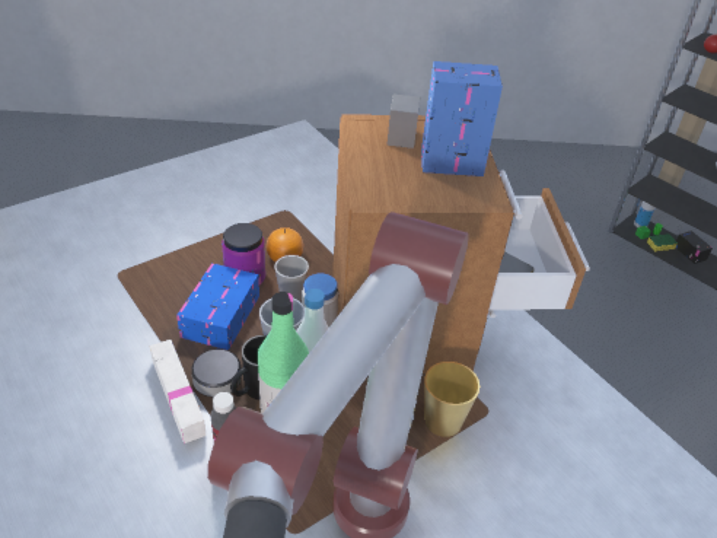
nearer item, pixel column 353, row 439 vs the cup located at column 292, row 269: pixel column 353, row 439
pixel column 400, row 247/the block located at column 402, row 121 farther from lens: block located at column 402, row 121
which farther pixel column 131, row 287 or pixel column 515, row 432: pixel column 131, row 287
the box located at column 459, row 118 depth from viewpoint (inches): 42
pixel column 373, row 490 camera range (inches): 39
